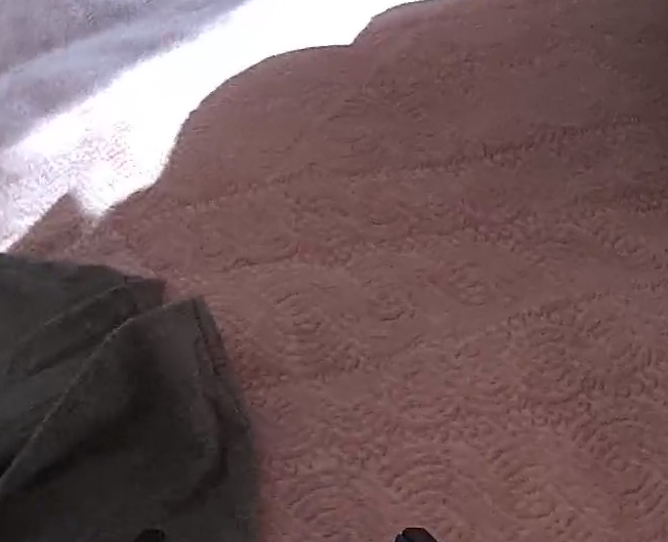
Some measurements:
What depth would a depth sensor at the camera report for point 636,153? Round it. 0.24 metres.
What is the Euclidean distance between point 636,153 and point 359,373? Round it. 0.12 metres.
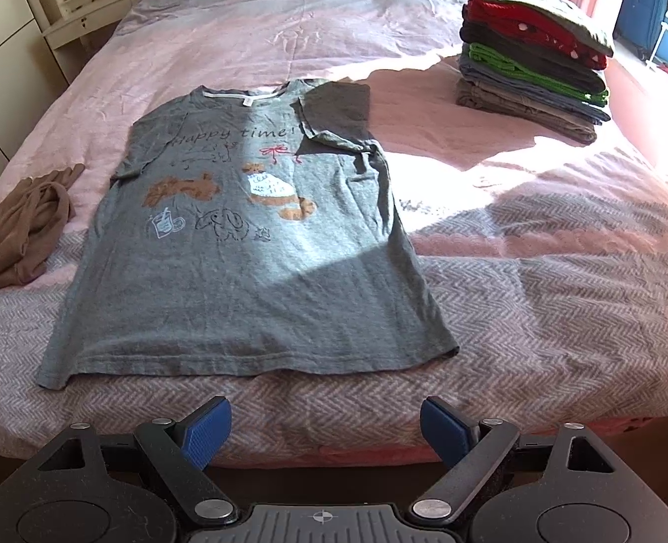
What depth would a depth sensor at the camera report for point 218,275? Round it. 0.40 metres.
What is the Euclidean distance between point 218,275 and point 545,389? Round it. 0.36 metres.
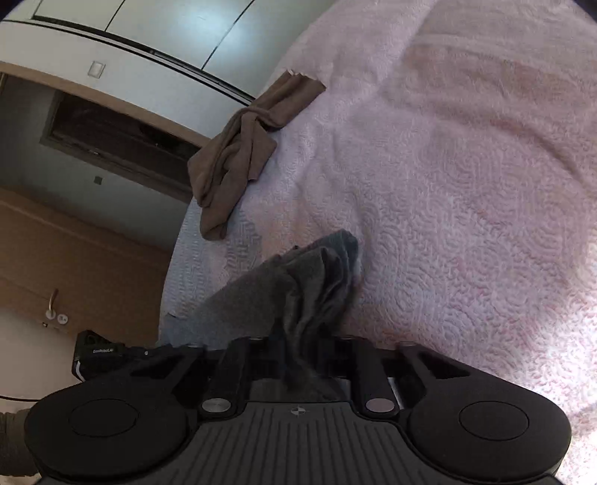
What depth would a depth sensor at the camera report for point 75,319? Round it. 0.94 metres.
What is the Euclidean distance between point 187,118 and point 75,319? Round it. 1.14 metres.
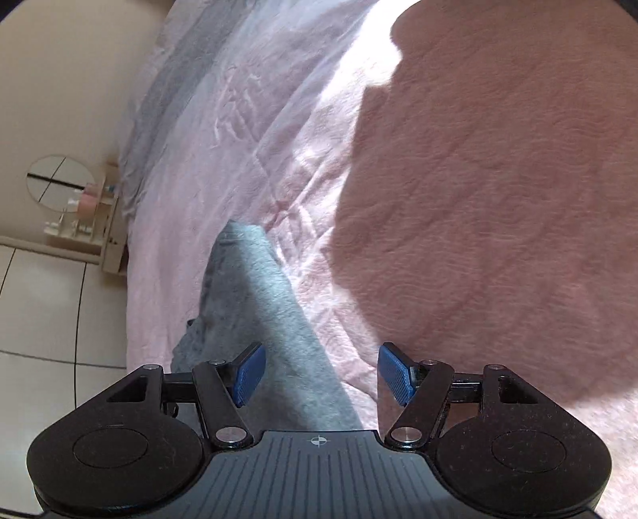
What depth would a depth sensor at the camera report for point 521,83? Round it. 0.11 metres.
What is the Euclidean distance between point 532,295 and point 521,83? Round it. 0.12 metres.
